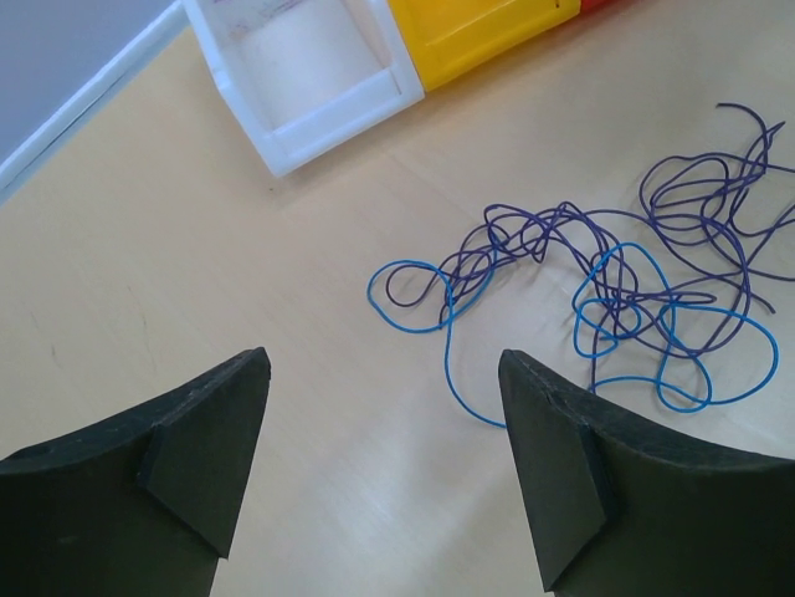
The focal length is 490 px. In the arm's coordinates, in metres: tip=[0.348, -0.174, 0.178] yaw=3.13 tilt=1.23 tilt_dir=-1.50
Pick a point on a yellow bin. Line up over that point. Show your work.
Yellow bin: at (451, 36)
Where the gripper would land: (451, 416)
Error right in the image: about 0.018 m
Error up in the image: about 0.239 m
Image right, in the arm's axes = (cos(yaw), sin(yaw)) = (cos(3.13), sin(3.13)) = (-1.000, 0.012)
Image up, in the arm's axes = (-sin(yaw), cos(yaw)) = (-0.012, -1.000)
Move = error right * image right + error up * image up = 0.018 * (-1.000, 0.012) + 0.239 * (-0.012, -1.000) = (-0.021, -0.239) m
New position = tip + move = (0.348, -0.174) + (-0.021, -0.239) = (0.327, -0.413) m
Length of the move = sqrt((-0.021)^2 + (-0.239)^2) = 0.240 m
Lined up before the move (within 0.02 m)? 0.240 >= 0.02, so no
